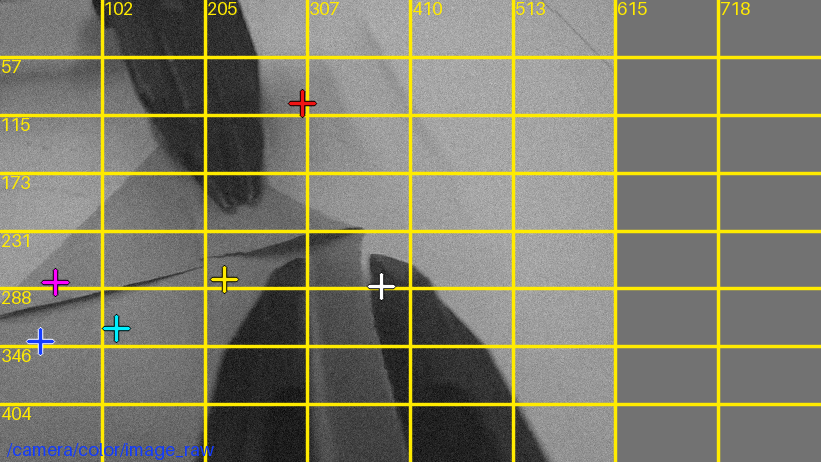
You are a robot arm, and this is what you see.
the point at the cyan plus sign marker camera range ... 9cm.
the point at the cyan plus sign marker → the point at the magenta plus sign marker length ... 2cm.
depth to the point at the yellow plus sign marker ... 10cm.
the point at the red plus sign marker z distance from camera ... 16cm.
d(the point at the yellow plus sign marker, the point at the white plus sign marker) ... 4cm.
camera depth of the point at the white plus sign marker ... 8cm.
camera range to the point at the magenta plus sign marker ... 9cm.
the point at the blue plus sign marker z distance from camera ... 9cm.
